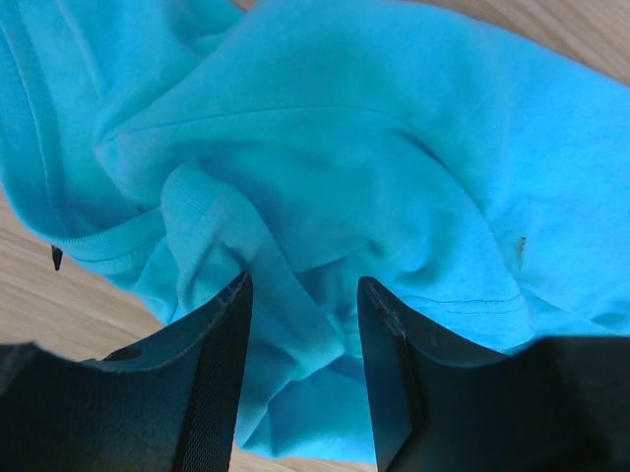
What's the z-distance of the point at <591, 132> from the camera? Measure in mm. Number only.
151

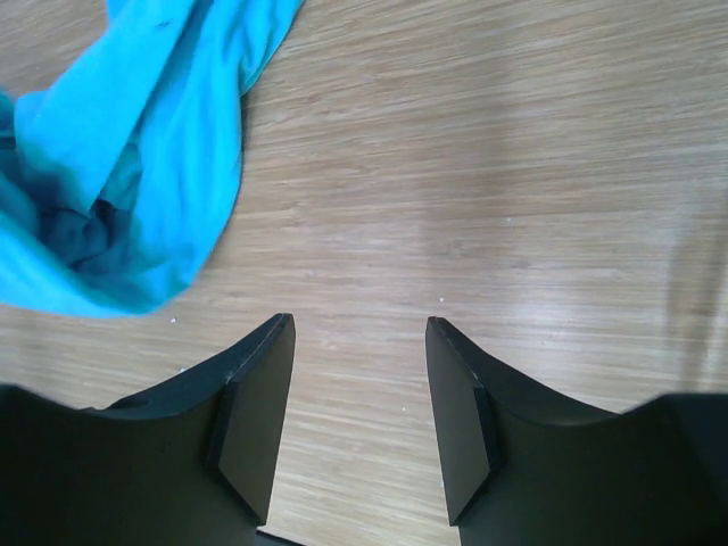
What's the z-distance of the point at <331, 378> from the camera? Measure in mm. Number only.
311

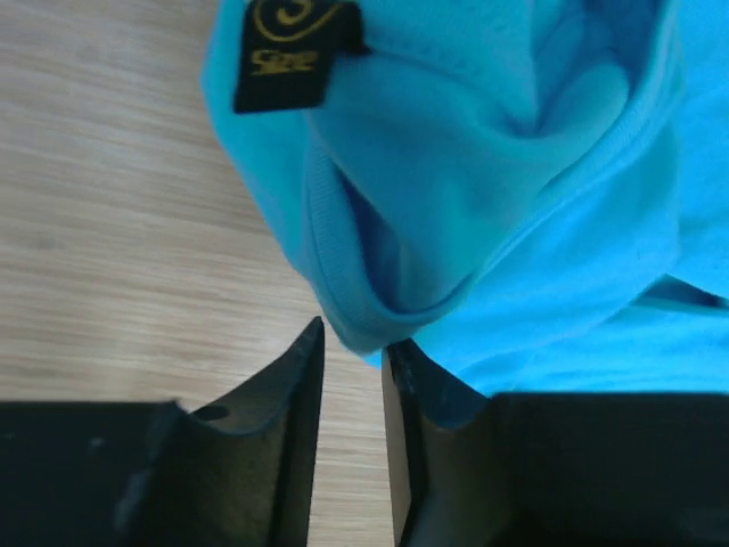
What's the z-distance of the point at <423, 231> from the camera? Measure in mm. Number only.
118

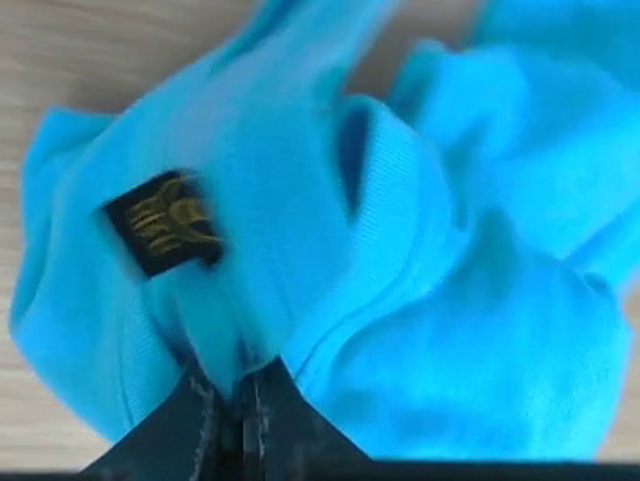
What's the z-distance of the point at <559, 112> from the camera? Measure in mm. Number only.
252

